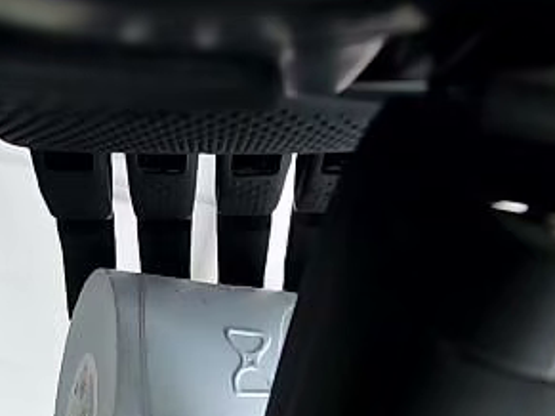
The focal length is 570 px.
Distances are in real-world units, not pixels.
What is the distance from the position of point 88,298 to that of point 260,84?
3.13 inches

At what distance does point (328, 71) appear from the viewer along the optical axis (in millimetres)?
54

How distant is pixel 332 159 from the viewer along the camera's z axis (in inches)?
4.80

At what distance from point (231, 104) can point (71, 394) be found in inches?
3.39

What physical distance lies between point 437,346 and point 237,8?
0.030 m

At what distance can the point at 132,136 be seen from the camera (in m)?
0.085

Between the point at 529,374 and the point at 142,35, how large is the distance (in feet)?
0.134

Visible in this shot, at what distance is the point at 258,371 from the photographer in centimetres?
10.2

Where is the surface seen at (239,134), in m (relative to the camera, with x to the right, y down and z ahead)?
(-0.005, -0.010, 0.078)

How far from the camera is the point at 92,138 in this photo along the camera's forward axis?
85 millimetres

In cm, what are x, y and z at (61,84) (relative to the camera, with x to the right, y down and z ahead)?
(-2.0, -1.2, 5.4)

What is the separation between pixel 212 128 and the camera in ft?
0.248

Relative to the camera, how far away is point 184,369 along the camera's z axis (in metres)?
0.100

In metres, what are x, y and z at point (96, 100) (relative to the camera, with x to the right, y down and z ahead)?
(-0.018, -0.010, 0.056)

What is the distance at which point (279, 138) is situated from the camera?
79 mm

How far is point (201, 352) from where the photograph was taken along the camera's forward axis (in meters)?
0.103
